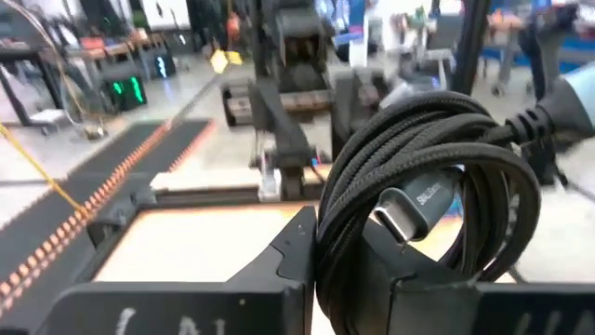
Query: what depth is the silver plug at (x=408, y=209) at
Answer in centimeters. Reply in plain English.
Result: From the lens, the silver plug at (x=408, y=209) is about 8.3 centimeters away.
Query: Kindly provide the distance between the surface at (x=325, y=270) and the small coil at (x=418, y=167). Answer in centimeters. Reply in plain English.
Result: In the real scene, the surface at (x=325, y=270) and the small coil at (x=418, y=167) are separated by 3.8 centimeters, point to point.
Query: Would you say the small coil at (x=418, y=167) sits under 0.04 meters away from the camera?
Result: No.
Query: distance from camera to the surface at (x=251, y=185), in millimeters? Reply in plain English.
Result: From the lens, the surface at (x=251, y=185) is about 771 millimeters away.
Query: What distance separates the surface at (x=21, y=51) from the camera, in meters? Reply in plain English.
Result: In this image, the depth of the surface at (x=21, y=51) is roughly 3.279 meters.
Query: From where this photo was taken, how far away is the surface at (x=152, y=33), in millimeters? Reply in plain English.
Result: The surface at (x=152, y=33) has a depth from the camera of 5156 millimeters.
